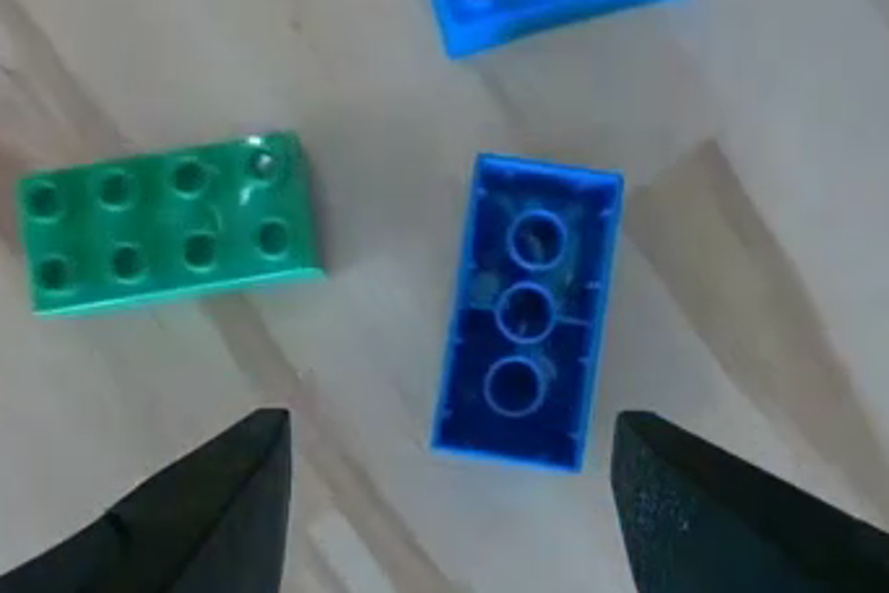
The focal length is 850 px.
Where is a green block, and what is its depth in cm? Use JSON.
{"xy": [185, 222], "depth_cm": 18.4}
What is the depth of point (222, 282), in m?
0.18
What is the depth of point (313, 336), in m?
0.20
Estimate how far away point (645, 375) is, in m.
0.20
